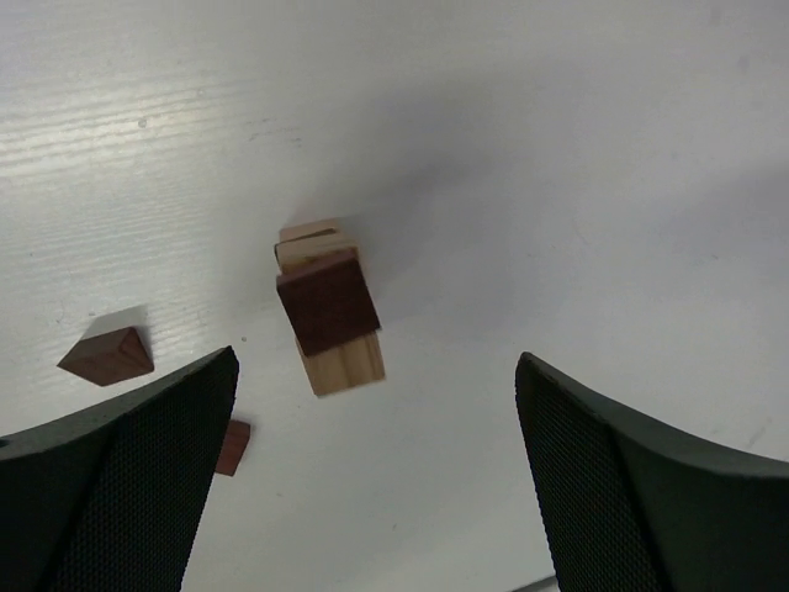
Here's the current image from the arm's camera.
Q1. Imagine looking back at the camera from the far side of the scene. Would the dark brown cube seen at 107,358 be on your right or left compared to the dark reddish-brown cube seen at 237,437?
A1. right

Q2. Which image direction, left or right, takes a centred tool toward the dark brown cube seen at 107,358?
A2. left

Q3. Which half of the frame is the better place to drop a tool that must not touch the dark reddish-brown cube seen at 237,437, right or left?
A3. right

